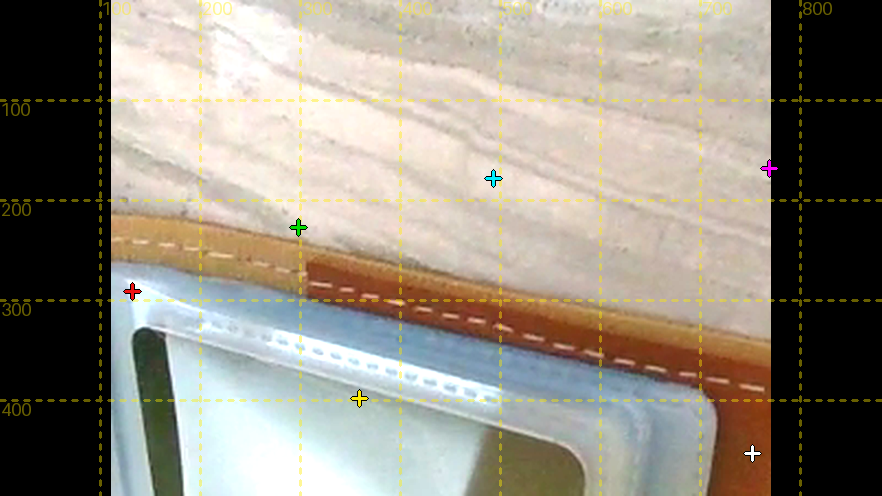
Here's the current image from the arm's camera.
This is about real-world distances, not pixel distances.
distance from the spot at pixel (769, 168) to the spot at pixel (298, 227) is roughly 2.0 in
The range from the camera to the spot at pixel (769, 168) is 2.9 in.
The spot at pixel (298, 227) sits 3.8 in from the camera.
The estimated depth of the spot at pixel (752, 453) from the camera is 3.1 in.
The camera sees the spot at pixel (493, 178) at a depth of 3.3 in.
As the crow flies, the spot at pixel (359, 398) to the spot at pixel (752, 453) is 1.6 in.
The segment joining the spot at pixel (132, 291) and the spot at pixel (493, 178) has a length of 1.8 in.
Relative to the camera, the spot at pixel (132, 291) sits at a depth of 4.1 in.
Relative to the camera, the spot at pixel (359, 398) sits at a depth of 3.6 in.
